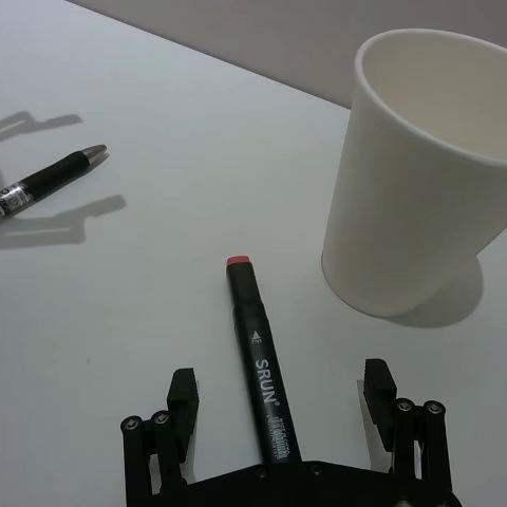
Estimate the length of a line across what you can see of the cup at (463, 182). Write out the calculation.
Real size ≈ 14.0 cm
Opposite edges: (439, 326), (488, 42)
Apparent size = sqrt((488 - 439)^2 + (326 - 42)^2) = 288 px
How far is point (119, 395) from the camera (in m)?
0.181
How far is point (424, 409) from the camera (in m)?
0.143
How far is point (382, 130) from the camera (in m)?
0.134
